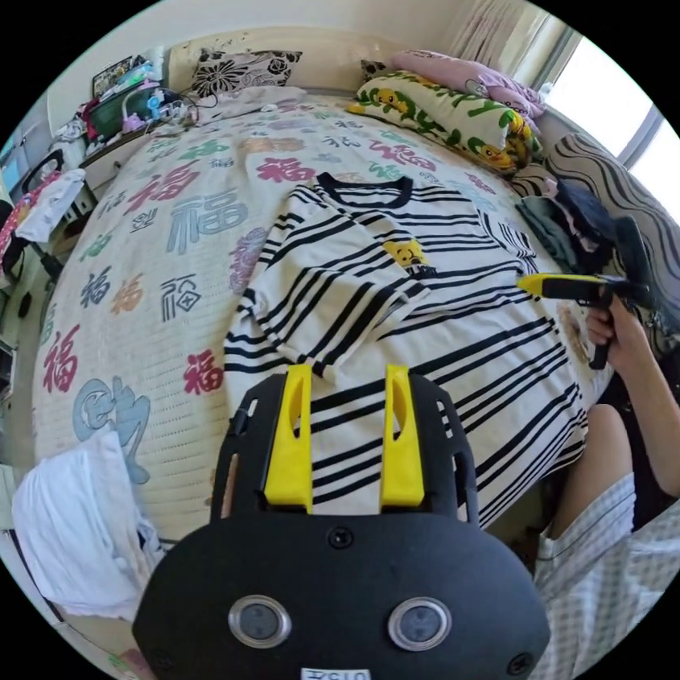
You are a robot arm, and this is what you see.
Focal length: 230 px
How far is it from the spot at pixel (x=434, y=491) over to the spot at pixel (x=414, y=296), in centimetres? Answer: Around 26.4 centimetres, point to point.
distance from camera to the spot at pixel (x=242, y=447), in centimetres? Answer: I'd say 7.2 centimetres.
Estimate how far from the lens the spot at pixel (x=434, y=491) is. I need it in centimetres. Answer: Somewhere near 5.6 centimetres.
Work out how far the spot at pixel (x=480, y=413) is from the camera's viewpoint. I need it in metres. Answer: Roughly 0.243 metres.
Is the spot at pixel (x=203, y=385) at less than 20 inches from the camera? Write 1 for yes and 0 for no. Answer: 1
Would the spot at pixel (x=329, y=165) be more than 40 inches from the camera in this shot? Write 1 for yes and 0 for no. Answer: 0
